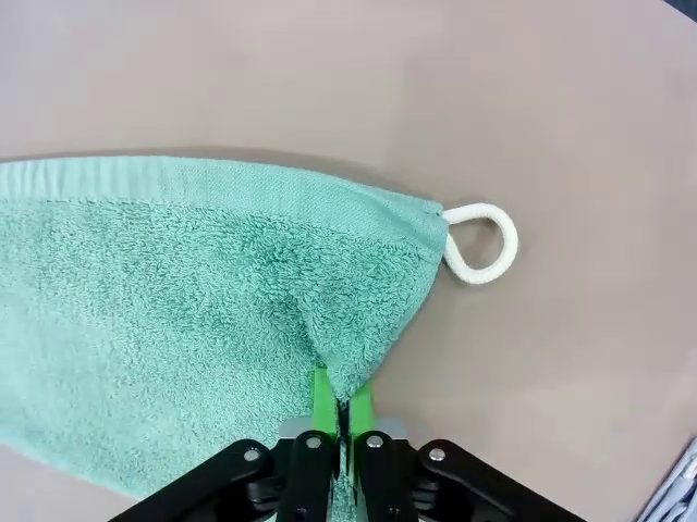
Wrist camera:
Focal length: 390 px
**From the camera, how far is the spot at pixel [382, 108]?
Options: 4 cm | 13 cm | 7 cm**
13 cm

**Need depth of the spot at pixel [487, 199] from the camera.
Options: 7 cm | 13 cm**
13 cm

**Which one is closer up, the spot at pixel [660, 437] or the spot at pixel [187, 120]?
Options: the spot at pixel [187, 120] | the spot at pixel [660, 437]**
the spot at pixel [187, 120]

**hey which is further back, the spot at pixel [410, 319] or the spot at pixel [455, 476]
Options: the spot at pixel [410, 319] | the spot at pixel [455, 476]**
the spot at pixel [410, 319]

**Is the spot at pixel [503, 268] less than 6.8 cm from the camera?
Options: Yes | No**
No

